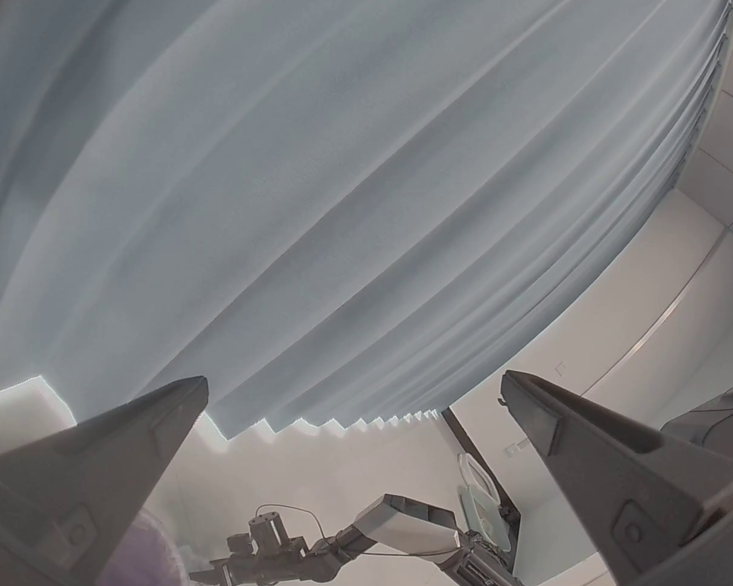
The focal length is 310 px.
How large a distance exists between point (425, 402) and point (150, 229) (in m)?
1.797

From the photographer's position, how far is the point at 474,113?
39.1 centimetres

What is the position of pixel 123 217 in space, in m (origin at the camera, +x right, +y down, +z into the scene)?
(-0.270, -0.072, 0.281)

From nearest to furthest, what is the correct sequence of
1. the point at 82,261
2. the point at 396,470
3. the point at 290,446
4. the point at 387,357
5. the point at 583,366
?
the point at 82,261 → the point at 387,357 → the point at 290,446 → the point at 396,470 → the point at 583,366

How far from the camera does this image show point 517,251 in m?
0.783

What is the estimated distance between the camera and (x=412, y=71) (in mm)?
271

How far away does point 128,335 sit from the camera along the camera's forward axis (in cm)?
35.4

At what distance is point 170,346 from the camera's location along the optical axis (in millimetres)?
360

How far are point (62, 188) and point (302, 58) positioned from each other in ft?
0.868

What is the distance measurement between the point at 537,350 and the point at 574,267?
3.906 ft

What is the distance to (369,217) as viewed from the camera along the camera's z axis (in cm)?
43.8

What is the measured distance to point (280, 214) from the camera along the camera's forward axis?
1.030 feet

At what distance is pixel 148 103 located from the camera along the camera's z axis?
17.6 cm

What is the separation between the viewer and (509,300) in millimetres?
1066

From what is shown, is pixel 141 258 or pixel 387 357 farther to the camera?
pixel 387 357

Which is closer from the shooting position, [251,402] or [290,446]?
[251,402]

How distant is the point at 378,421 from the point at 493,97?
1621 mm

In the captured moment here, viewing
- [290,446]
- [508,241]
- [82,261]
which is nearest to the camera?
[82,261]

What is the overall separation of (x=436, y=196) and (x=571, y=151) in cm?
38.4

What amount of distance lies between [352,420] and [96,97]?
137.6 centimetres

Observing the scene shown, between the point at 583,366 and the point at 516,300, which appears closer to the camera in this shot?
the point at 516,300

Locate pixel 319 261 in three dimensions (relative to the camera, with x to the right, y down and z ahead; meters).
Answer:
(-0.068, -0.046, 0.456)

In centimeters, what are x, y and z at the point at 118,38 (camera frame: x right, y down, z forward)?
(-20.1, -19.3, 14.8)
